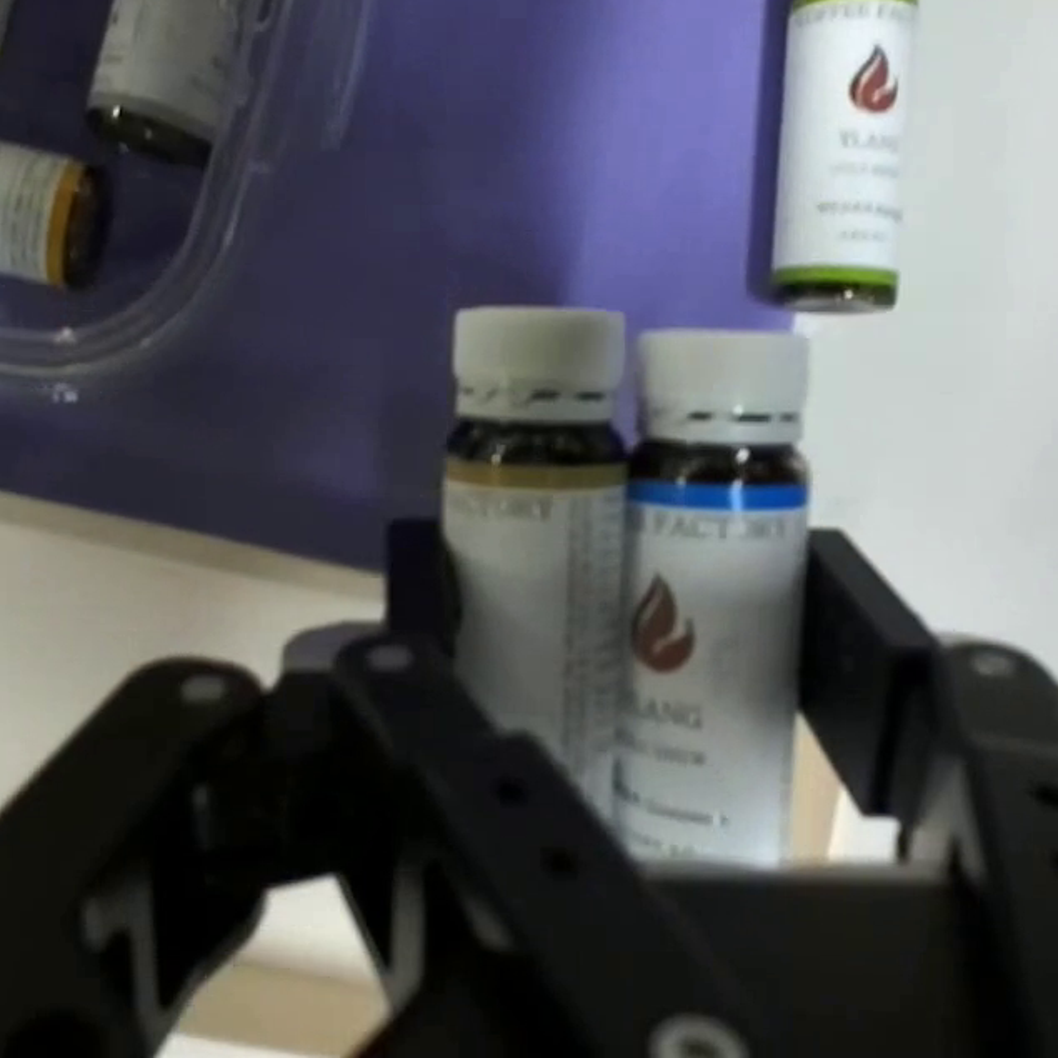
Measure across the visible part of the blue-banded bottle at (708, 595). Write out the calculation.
Actual size ≈ 2.2 cm
Edges: (628, 591), (801, 601)
Apparent size = sqrt((801 - 628)^2 + (601 - 591)^2) = 173 px
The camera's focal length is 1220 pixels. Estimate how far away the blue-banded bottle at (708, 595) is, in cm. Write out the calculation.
Depth = focal length * actual size / apparent size = 1220 * 2.2 / 173 = 15.5 cm
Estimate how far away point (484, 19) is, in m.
0.248
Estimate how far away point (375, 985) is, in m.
0.253
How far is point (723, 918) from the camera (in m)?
0.091
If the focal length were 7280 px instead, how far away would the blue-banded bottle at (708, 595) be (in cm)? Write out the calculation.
Depth = focal length * actual size / apparent size = 7280 * 2.2 / 173 = 92.6 cm
